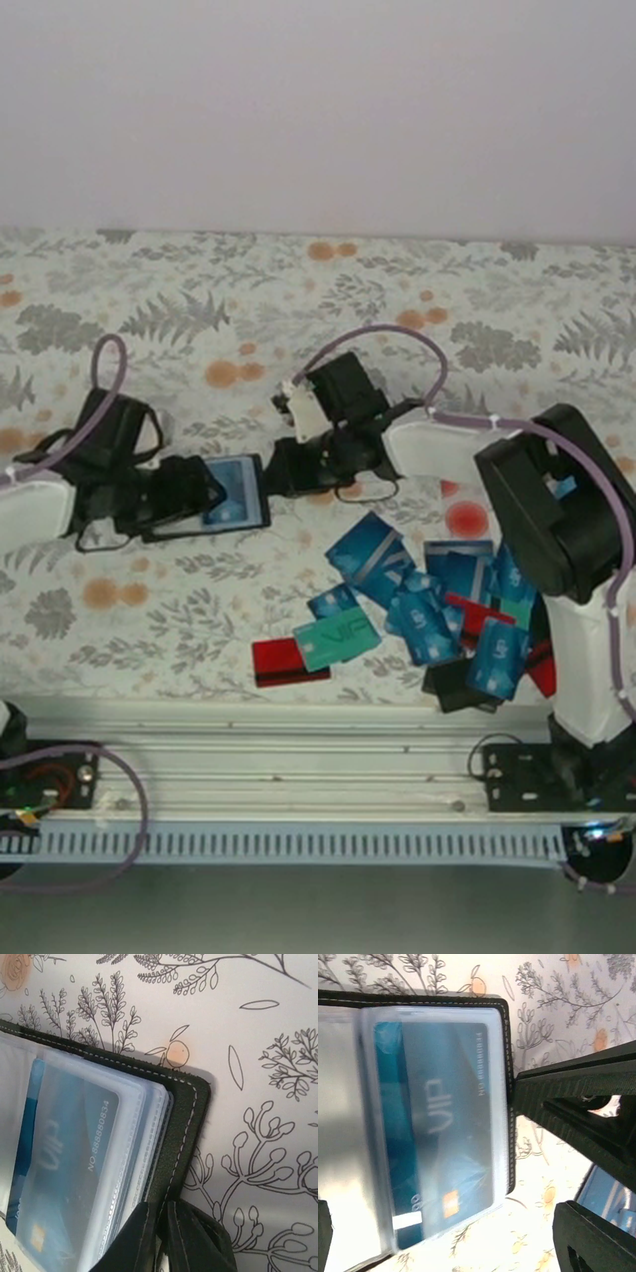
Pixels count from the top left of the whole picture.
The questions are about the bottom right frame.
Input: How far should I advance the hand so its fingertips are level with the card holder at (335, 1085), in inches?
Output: 0.9 inches.
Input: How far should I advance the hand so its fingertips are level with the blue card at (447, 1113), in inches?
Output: 1.3 inches.
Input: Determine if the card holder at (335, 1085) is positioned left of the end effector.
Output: Yes.
